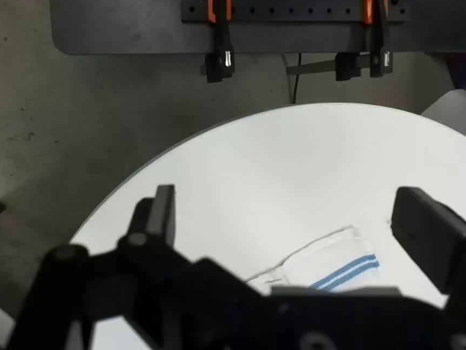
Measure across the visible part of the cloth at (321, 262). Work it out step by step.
Actual span ≈ 18.4 cm
Edge pixels: (255, 275), (373, 253)
Apparent span = √((373 - 255)² + (275 - 253)²) = 120 px
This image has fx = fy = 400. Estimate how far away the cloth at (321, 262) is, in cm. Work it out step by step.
Depth = focal length · actual span / apparent span = 400 · 18.4 / 120 = 61.3 cm
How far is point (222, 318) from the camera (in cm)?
8.1
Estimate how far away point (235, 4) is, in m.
0.510
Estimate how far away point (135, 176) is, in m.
0.537
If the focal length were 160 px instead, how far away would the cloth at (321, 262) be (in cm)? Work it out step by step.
Depth = focal length · actual span / apparent span = 160 · 18.4 / 120 = 24.5 cm
